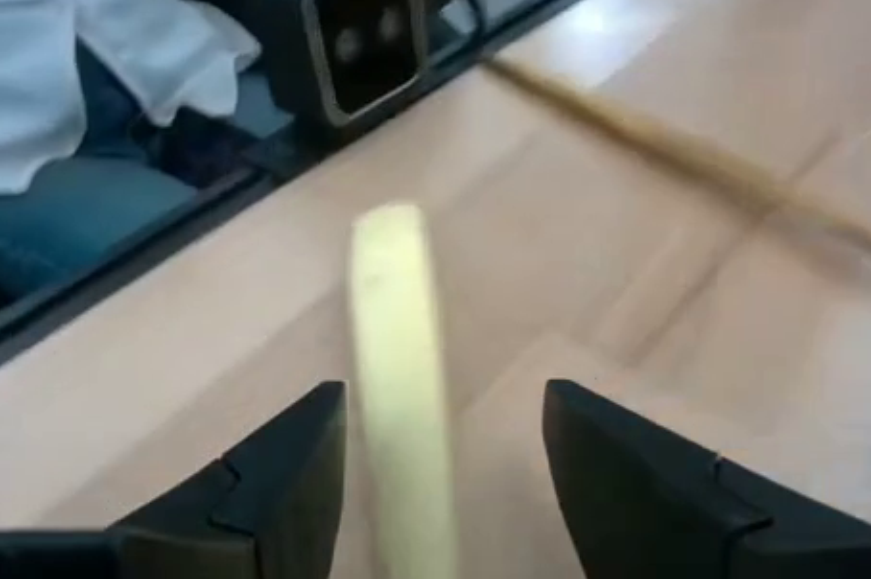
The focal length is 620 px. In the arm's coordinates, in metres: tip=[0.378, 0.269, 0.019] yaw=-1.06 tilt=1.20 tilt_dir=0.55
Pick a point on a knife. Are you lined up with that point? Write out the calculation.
Knife: pixel (405, 411)
Going straight down, the gripper lands at: (446, 450)
Offset right in the image ≈ -0.007 m
Offset up in the image ≈ 0.008 m
Image right, in the arm's axes = (cos(yaw), sin(yaw)) = (cos(-1.06), sin(-1.06)) = (0.489, -0.872)
Image up, in the arm's axes = (-sin(yaw), cos(yaw)) = (0.872, 0.489)
Move = offset right × image right + offset up × image up = -0.007 × (0.489, -0.872) + 0.008 × (0.872, 0.489) = (0.004, 0.010) m
New position = tip + move = (0.378, 0.269) + (0.004, 0.010) = (0.382, 0.279) m
Length of the move = √(0.004² + 0.010²) = 0.011 m
Lined up (within 0.02 m)? 0.011 < 0.02, so yes
